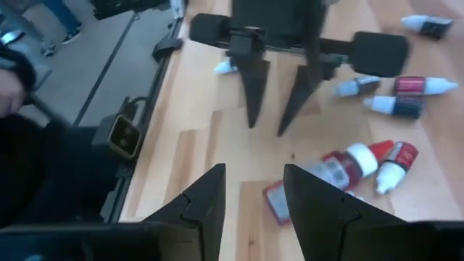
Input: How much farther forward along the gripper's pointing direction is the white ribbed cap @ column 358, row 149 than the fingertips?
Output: Roughly 8.5 cm ahead of the tips.
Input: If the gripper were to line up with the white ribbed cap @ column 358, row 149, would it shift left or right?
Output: Right, that's it.
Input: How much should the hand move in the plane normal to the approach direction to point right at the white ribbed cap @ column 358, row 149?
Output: Go 9.6 cm to the right and 2.8 cm down.
